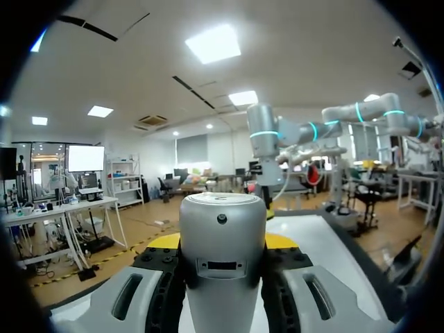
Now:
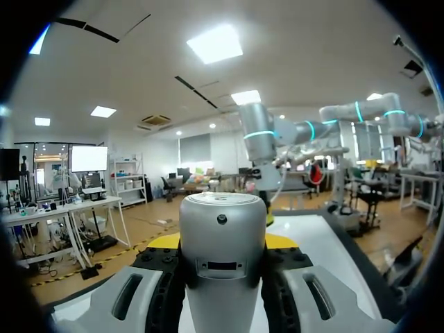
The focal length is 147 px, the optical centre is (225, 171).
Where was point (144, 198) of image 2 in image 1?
[141, 199]
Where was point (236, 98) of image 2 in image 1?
[233, 98]
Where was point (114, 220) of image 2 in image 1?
[111, 221]
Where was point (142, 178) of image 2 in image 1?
[139, 179]
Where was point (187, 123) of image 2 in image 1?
[184, 123]
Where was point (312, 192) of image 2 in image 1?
[309, 193]
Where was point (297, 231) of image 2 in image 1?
[296, 231]
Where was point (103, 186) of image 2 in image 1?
[100, 187]
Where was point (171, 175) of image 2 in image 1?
[167, 175]
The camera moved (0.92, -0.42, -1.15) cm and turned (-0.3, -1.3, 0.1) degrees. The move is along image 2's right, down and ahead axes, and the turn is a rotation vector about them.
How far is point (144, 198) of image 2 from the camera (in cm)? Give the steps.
Match in image 1: (141, 199)
Lens distortion: too large to triangulate
Estimated depth ≈ 437.3 cm
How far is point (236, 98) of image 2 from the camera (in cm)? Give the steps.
Match in image 1: (233, 98)
Lens distortion: too large to triangulate
Estimated depth ≈ 309.2 cm
